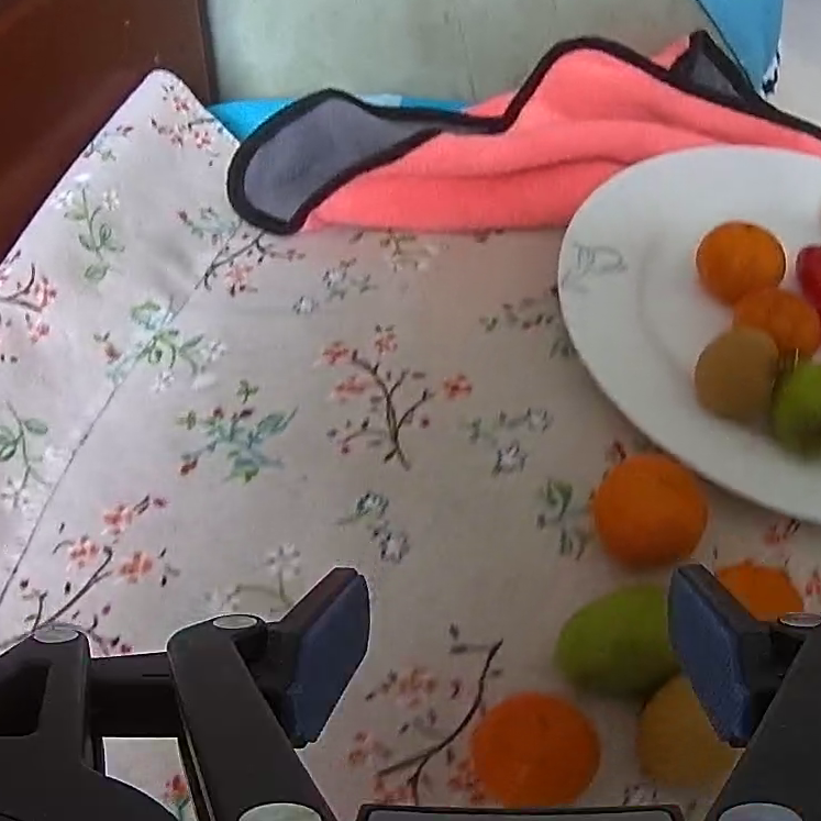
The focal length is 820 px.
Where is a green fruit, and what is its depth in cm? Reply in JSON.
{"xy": [613, 654], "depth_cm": 19.6}
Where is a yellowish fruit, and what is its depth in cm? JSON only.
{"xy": [675, 731], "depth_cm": 18.2}
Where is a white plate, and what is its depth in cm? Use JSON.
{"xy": [609, 287], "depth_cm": 30.1}
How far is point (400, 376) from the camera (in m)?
0.281
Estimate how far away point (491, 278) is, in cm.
32.2
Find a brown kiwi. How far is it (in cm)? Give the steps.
Pixel: (736, 370)
Opposite edges: (724, 418), (747, 326)
Apparent span = √((747 − 724)² + (418 − 326)²) = 95 px
Real span ≈ 3.1 cm
Depth = focal length × real span ÷ apparent span = 820 × 3.1 ÷ 95 = 26.8 cm
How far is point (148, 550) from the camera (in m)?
0.226
